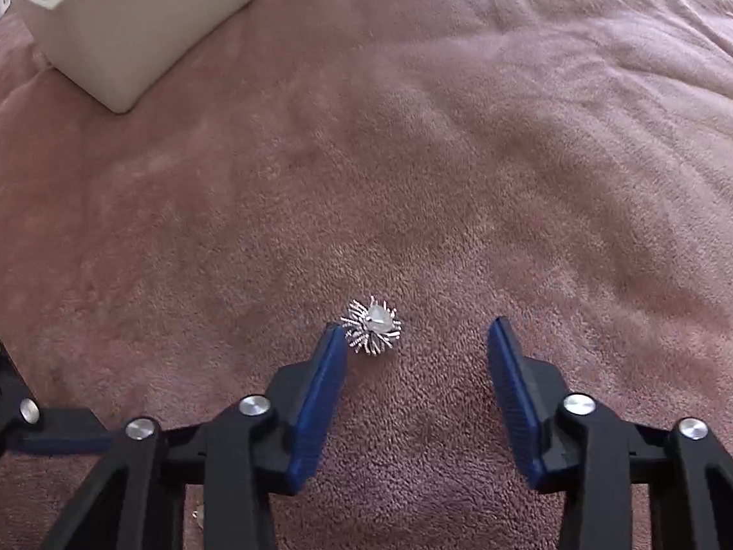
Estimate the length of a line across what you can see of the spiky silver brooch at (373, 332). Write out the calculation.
Real size ~ 1.7 cm
Edges: (365, 306), (381, 353)
Size in pixels = sqrt((381 - 365)**2 + (353 - 306)**2) = 50 px
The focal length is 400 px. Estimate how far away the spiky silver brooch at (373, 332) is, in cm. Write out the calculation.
Distance = focal length * real size / size in pixels = 400 * 1.7 / 50 = 13.6 cm
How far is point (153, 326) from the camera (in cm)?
12.9
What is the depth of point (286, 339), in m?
0.13
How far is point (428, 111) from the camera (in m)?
0.18
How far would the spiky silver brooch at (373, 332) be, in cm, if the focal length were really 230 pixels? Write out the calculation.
Distance = focal length * real size / size in pixels = 230 * 1.7 / 50 = 7.8 cm
